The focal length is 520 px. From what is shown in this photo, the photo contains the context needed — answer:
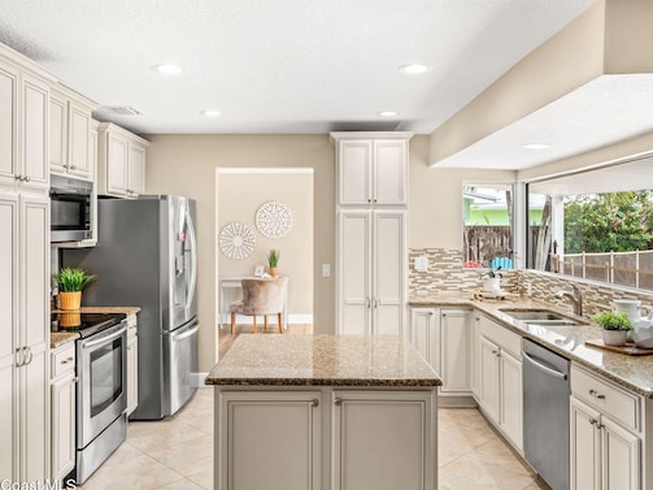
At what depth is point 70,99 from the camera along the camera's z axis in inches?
128

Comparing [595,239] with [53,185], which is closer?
[53,185]

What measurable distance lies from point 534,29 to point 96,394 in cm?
319

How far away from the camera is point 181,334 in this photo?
4360 millimetres

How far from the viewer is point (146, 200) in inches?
160

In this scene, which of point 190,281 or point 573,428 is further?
point 190,281

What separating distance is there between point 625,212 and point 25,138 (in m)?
3.62

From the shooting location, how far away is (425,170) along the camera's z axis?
498 centimetres

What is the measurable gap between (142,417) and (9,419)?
5.88ft

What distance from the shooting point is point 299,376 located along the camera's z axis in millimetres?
2263

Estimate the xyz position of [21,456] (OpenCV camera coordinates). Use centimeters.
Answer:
(-148, 103, 252)

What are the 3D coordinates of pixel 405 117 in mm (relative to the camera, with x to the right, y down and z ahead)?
(637, -1027, 4199)

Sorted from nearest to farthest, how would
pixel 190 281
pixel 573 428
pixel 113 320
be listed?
pixel 573 428 → pixel 113 320 → pixel 190 281

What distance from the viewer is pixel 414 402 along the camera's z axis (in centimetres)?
226

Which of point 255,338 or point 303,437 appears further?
point 255,338

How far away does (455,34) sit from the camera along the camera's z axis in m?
2.41

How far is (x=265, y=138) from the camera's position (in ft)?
16.1

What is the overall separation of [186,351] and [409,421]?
275 centimetres

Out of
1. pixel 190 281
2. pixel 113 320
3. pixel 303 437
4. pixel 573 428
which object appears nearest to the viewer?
pixel 303 437

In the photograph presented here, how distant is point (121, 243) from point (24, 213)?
5.02 feet

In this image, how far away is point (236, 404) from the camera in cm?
224

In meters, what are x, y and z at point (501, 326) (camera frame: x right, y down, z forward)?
(1.23, 0.57, 3.70)

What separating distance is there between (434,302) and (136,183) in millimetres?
2819
